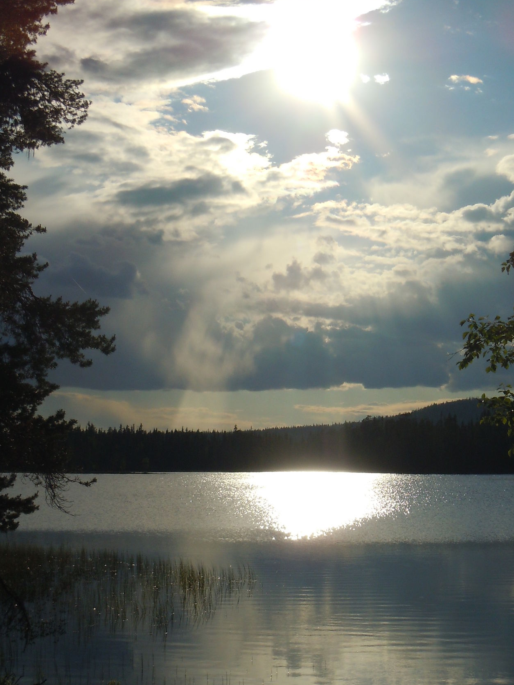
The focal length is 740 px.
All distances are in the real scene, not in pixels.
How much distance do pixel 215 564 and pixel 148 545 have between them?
8752mm

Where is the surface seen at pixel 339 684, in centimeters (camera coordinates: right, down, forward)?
(189, 781, 1654)

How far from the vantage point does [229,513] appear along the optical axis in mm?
72861

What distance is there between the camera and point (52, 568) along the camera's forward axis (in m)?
33.0

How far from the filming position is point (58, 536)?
48.9m

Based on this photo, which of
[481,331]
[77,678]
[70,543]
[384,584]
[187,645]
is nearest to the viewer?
[481,331]

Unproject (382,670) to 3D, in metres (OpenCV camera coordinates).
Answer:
(3.11, 8.13, 17.93)

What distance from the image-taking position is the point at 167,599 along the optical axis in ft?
91.2

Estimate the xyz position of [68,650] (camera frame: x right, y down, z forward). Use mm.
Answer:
(-5003, 8183, 19688)

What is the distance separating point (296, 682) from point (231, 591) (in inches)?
526

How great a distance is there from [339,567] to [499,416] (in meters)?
28.7

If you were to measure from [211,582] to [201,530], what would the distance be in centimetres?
2423

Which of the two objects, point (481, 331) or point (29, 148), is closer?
point (481, 331)

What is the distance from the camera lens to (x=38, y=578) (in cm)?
3070

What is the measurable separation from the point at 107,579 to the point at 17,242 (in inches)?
731

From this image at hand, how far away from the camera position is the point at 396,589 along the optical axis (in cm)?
3023

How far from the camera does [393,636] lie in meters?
21.9

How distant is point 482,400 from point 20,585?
77.7ft

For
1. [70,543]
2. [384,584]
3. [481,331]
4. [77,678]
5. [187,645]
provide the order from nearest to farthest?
1. [481,331]
2. [77,678]
3. [187,645]
4. [384,584]
5. [70,543]

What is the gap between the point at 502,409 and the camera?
1030cm

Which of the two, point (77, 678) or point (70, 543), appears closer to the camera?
point (77, 678)

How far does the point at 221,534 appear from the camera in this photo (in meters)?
52.5
